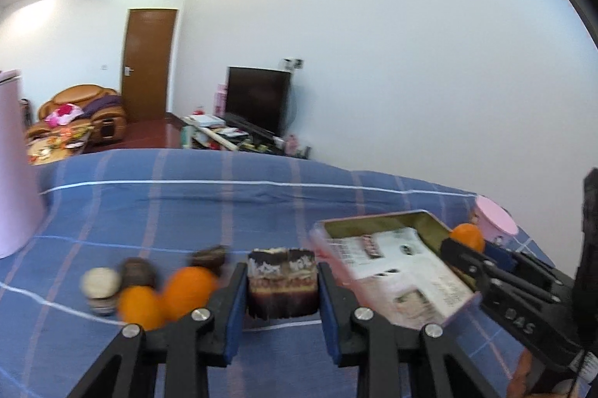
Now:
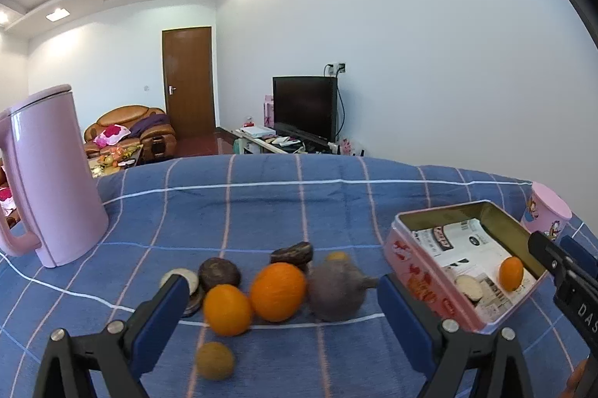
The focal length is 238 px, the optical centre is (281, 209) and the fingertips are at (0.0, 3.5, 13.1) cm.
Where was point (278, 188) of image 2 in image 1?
[206, 187]
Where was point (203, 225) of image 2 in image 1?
[131, 221]
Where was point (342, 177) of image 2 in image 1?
[271, 178]
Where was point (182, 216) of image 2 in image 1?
[112, 211]
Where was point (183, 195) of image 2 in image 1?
[115, 189]
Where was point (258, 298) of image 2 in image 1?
[171, 302]
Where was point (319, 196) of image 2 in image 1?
[246, 197]
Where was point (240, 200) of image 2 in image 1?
[168, 197]
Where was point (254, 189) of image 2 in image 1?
[184, 187]
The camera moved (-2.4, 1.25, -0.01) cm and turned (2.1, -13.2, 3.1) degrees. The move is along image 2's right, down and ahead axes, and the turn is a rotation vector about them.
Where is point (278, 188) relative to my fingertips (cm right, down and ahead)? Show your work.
Same point in image 1: (206, 187)
Lens distortion: too large to triangulate
Depth ≈ 28.9 cm
Right of the camera = (x − centre x) × depth / focal length = (278 − 281) × 28.9 / 238 = -0.4 cm
Down from the camera = (y − centre y) × depth / focal length = (188 − 209) × 28.9 / 238 = -2.5 cm
From the fingertips = (right, down, depth) − fingertips = (-0.4, -2.5, 28.9) − (0.0, 3.5, 13.1) = (-0.4, -6.0, 15.8) cm
Would closing now pinch that exact spot? no
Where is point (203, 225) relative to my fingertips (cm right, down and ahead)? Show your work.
Same point in image 1: (131, 221)
Lens distortion: too large to triangulate
Depth ≈ 27.4 cm
Right of the camera ≈ -9.4 cm
Down from the camera ≈ 1.8 cm
From the fingertips = (right, down, depth) − fingertips = (-9.4, 1.8, 27.4) − (0.0, 3.5, 13.1) = (-9.4, -1.7, 14.3) cm
Would closing now pinch that exact spot? no
